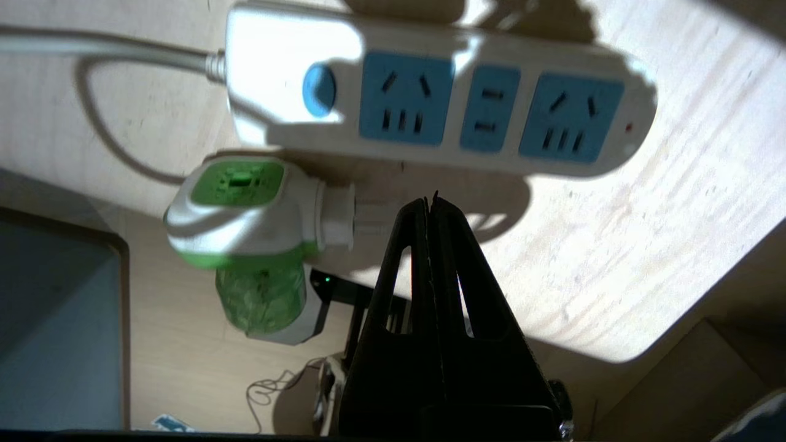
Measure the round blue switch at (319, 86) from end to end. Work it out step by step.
Real span ≈ 2.0 cm
Endpoints: (319, 63), (319, 116)
Apparent span = 116 - 63 = 53 px
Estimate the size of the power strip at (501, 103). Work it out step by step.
Real span ≈ 17.5 cm
Endpoints: (226, 71), (652, 122)
Apparent span = sqrt((652 - 226)^2 + (122 - 71)^2) = 429 px
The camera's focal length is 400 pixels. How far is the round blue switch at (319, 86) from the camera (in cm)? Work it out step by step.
Depth = focal length * real span / apparent span = 400 * 2.0 / 53 = 15.1 cm
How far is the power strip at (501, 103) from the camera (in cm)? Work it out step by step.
Depth = focal length * real span / apparent span = 400 * 17.5 / 429 = 16.3 cm
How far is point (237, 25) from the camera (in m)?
0.15
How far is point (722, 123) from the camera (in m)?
0.19
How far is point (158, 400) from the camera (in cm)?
152.0
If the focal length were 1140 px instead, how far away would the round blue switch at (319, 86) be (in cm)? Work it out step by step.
Depth = focal length * real span / apparent span = 1140 * 2.0 / 53 = 43.0 cm
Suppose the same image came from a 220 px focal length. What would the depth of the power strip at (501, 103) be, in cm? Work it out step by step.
Depth = focal length * real span / apparent span = 220 * 17.5 / 429 = 9.0 cm
